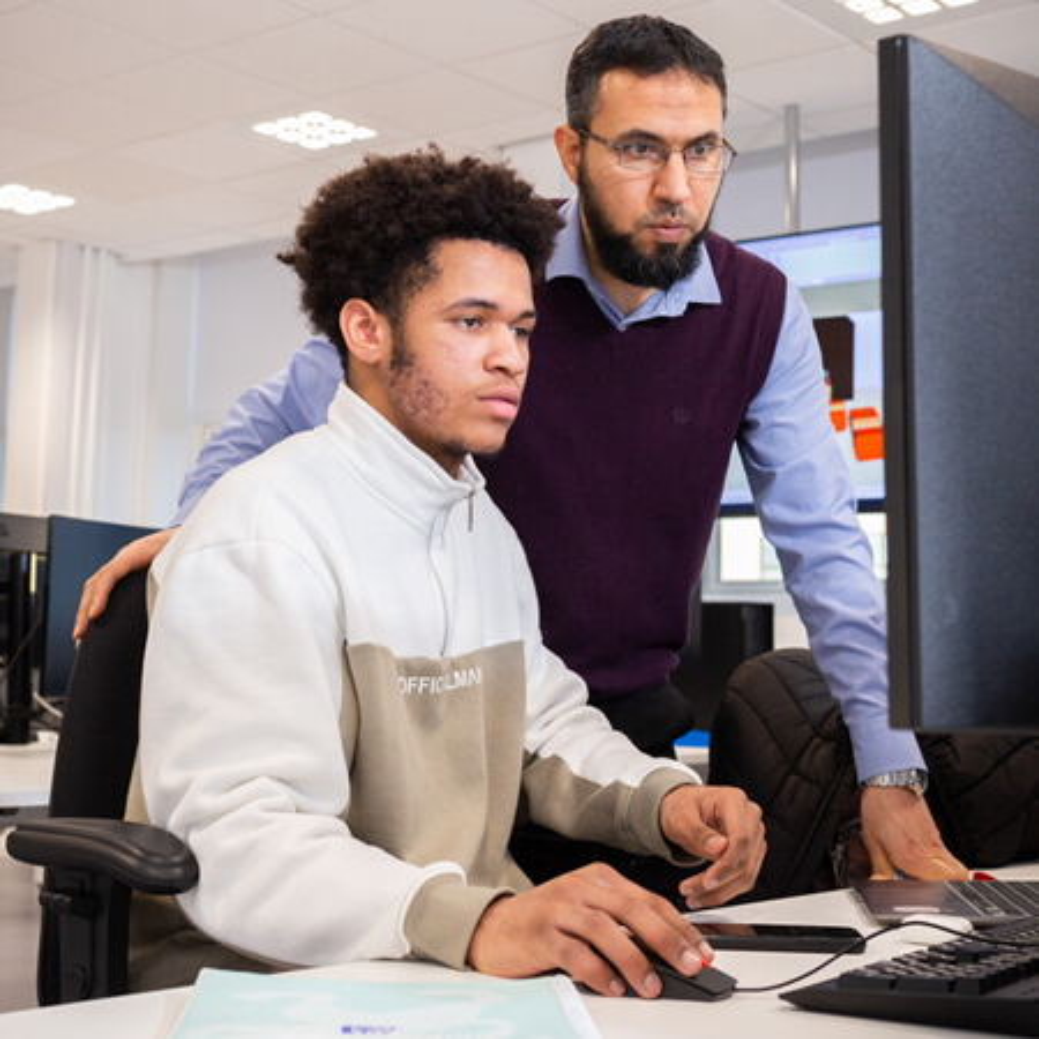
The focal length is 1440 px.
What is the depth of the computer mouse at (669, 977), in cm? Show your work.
Edges: (634, 945), (736, 982)
True size: about 6.6 cm
Size in pixels = sqrt((736 - 634)^2 + (982 - 945)^2) = 109 px
Distance from the camera = focal length * true size / size in pixels = 1440 * 6.6 / 109 = 87.2 cm
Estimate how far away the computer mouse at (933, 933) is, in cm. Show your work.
Edges: (898, 931), (973, 930)
True size: about 5.7 cm
Size in pixels = sqrt((973 - 898)^2 + (931 - 930)^2) = 75 px
Distance from the camera = focal length * true size / size in pixels = 1440 * 5.7 / 75 = 109.4 cm
